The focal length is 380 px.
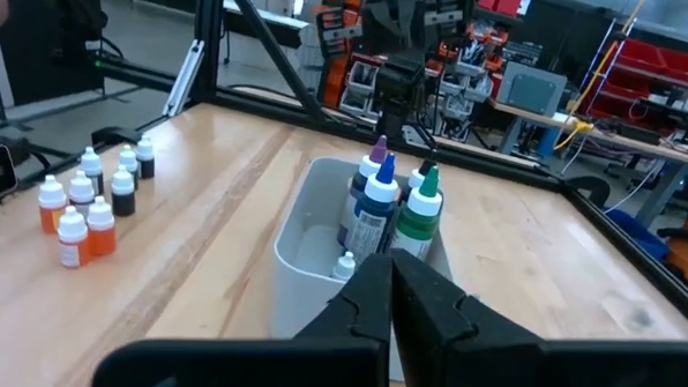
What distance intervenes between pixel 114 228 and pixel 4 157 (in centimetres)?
12.3

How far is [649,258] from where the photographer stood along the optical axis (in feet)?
1.675

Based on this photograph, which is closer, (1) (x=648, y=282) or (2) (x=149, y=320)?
(2) (x=149, y=320)

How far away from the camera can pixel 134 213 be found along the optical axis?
36.6cm

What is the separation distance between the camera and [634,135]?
90.24 inches

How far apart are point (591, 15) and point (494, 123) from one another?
200.6 cm

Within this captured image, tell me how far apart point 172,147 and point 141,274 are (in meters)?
0.259

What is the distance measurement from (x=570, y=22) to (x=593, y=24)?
8.90 inches

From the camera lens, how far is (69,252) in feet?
0.930

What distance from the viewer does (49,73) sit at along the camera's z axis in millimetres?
2414

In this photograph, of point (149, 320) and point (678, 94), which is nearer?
point (149, 320)

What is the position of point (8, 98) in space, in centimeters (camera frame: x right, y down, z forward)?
(-191.7, -54.0, 217.3)

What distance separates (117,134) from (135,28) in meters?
4.253

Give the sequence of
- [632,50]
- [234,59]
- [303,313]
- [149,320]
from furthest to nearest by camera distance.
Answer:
[234,59] → [632,50] → [149,320] → [303,313]

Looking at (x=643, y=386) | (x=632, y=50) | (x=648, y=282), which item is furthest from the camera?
(x=632, y=50)

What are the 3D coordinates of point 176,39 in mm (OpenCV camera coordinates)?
(-1731, -1582, 3892)

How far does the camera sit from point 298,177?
51.9 centimetres

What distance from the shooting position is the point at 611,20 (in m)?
3.528

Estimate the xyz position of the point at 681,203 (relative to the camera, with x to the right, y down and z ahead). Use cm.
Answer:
(284.6, 8.8, 305.2)

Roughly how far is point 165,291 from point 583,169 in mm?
4100

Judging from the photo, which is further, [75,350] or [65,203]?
[65,203]

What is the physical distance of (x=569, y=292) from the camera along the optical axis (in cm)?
41.6

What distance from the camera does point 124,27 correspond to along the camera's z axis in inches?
151.82
